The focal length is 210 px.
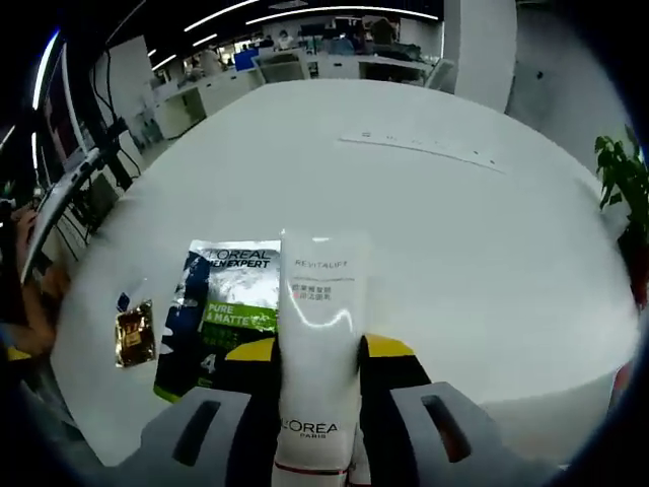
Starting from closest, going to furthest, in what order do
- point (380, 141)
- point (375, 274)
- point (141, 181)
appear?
point (375, 274)
point (380, 141)
point (141, 181)

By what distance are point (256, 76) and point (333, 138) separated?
2.124 metres

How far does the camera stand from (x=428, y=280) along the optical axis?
6.29 inches

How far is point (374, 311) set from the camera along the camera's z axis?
0.150 metres

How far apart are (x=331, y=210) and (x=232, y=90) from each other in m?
2.519

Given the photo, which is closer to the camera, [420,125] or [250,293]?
[250,293]

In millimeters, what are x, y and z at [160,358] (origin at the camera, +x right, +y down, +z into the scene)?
(-139, 99, 128)

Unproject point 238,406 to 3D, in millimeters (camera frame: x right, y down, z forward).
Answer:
(-26, 52, 51)

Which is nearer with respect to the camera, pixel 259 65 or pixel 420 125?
pixel 420 125

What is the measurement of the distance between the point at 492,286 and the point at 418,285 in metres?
0.079

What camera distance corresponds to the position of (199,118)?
2741mm

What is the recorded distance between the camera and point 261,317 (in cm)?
15.0

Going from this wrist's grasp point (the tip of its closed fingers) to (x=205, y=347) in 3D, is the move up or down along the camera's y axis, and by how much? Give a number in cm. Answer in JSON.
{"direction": "down", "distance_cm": 2.5}

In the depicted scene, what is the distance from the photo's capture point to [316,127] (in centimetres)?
34.7

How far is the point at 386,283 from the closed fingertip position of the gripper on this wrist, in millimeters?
59

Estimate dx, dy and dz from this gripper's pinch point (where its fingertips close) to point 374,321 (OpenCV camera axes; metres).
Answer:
(0.028, 0.000, 0.018)

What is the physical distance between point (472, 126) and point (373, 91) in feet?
1.005

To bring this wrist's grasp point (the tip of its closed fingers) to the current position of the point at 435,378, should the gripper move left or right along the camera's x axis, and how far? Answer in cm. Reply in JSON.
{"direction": "right", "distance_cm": 6.9}

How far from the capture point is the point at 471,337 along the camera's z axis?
0.412ft

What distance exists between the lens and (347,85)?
0.574 meters

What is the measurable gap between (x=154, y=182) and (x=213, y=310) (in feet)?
1.095

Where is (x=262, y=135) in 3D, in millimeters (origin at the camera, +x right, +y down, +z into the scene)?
(-108, -202, 350)

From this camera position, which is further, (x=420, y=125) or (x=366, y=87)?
(x=366, y=87)

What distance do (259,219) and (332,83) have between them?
2.237 feet

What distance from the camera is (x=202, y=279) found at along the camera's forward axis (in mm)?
173

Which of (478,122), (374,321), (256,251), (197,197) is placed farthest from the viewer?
(478,122)

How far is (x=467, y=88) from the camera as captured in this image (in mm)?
1483
